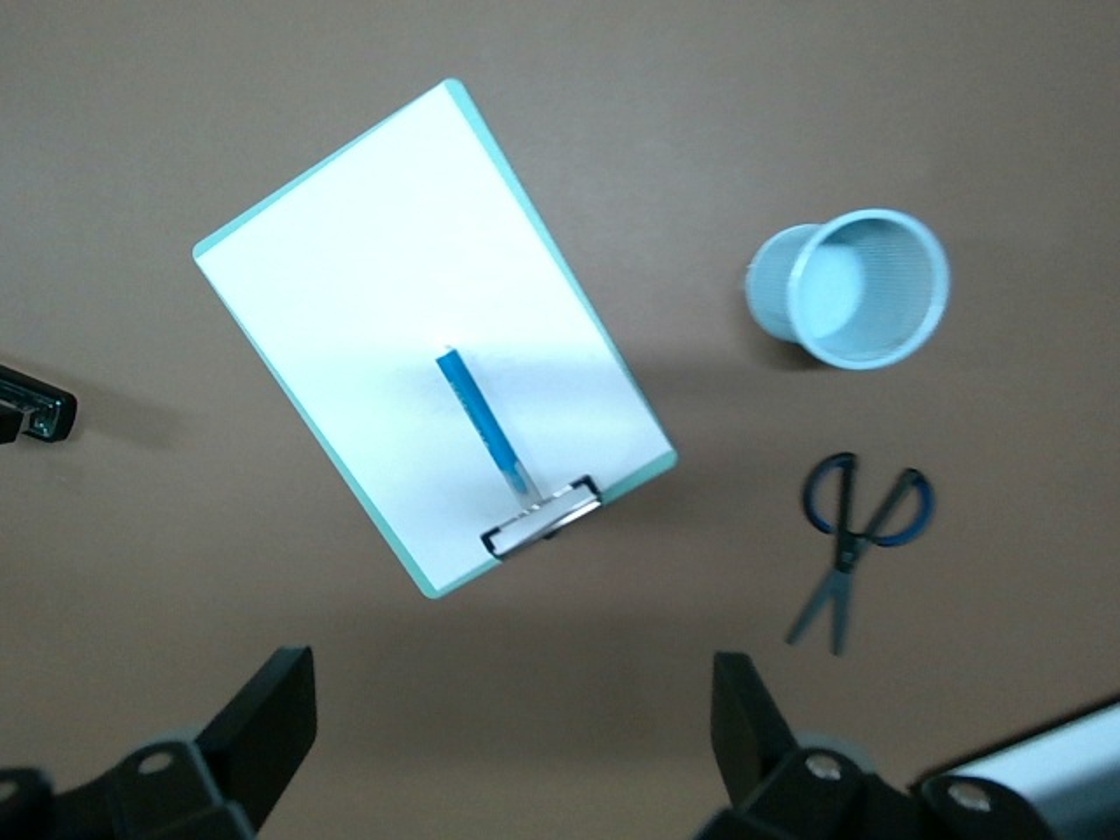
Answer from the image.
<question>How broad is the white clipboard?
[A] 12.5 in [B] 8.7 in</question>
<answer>B</answer>
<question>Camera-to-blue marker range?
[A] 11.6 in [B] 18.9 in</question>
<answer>B</answer>
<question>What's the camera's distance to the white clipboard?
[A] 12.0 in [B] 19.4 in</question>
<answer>B</answer>
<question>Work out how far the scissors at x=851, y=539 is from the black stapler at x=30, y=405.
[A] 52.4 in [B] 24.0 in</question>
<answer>B</answer>
